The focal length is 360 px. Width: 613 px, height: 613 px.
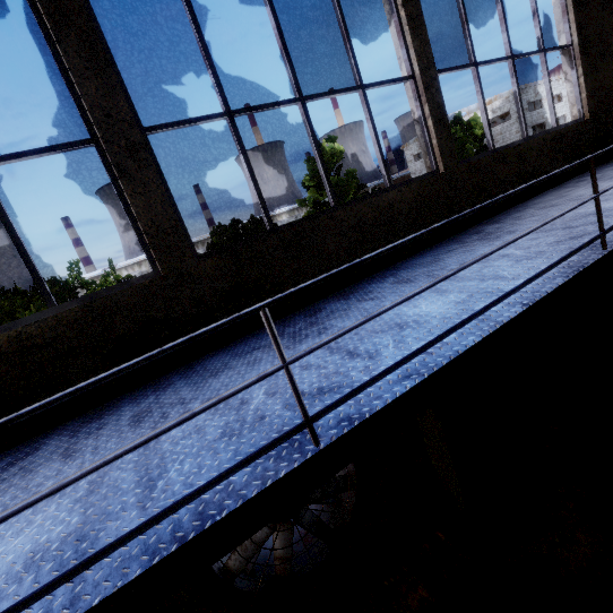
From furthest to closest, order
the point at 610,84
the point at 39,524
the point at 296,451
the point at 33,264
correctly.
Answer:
1. the point at 610,84
2. the point at 33,264
3. the point at 39,524
4. the point at 296,451

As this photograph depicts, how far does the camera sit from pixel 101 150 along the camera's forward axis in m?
3.35

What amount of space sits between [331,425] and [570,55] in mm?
8625

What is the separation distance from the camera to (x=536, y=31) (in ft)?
20.5

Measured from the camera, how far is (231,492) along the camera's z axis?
4.80 feet

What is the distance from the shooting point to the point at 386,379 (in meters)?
1.91

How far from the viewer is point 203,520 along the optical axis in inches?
53.5

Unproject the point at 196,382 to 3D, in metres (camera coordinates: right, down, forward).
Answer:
(-0.91, 0.64, 3.00)

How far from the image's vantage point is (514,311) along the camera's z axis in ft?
7.07

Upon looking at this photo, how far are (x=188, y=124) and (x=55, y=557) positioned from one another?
3631 millimetres

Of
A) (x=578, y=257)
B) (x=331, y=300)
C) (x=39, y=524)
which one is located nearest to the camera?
(x=39, y=524)

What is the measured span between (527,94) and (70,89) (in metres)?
52.1

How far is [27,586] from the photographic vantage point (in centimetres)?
135

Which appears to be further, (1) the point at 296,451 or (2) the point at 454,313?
(2) the point at 454,313

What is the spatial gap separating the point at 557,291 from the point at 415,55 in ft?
13.7

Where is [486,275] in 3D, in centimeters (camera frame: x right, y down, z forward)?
(150, -25, 301)

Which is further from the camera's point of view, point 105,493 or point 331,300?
point 331,300

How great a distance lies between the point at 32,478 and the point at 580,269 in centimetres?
383

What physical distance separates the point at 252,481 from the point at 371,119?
461cm

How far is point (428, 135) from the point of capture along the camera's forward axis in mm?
5153

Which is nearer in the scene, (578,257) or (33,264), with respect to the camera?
(578,257)

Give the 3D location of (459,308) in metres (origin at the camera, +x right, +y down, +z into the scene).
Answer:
(1.07, 0.02, 2.52)

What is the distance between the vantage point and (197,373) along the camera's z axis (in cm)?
323
